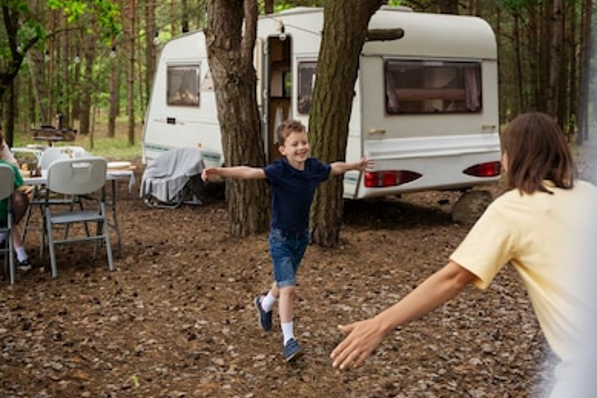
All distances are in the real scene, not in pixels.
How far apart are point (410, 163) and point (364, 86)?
3.91ft

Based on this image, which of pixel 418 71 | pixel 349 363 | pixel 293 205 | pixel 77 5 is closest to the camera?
pixel 349 363

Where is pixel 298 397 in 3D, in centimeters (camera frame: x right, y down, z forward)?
(0, 125, 507)

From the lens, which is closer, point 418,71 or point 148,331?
point 148,331

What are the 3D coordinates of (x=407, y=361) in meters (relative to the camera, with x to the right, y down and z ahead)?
(0.78, 1.16, 5.69)

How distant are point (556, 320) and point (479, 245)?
0.94ft

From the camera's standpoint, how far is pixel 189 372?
220 inches

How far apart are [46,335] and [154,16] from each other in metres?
23.8

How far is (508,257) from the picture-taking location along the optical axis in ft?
7.01

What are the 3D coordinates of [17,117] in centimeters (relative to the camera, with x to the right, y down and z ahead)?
(-1280, -370, 3726)

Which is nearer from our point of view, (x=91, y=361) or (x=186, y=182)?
(x=91, y=361)

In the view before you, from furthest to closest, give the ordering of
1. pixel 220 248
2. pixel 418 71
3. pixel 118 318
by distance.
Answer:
1. pixel 418 71
2. pixel 220 248
3. pixel 118 318

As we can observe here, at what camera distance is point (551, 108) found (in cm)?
1592

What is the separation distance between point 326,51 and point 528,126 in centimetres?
681

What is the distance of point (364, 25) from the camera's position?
8995 millimetres

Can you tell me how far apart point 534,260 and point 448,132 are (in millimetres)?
9336

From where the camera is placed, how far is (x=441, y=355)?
19.3 feet

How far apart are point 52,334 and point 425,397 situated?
2955 mm

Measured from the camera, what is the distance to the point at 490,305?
7.43 m

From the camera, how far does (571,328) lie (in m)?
2.02

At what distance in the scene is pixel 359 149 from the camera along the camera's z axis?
10202 mm

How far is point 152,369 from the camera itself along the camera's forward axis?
221 inches
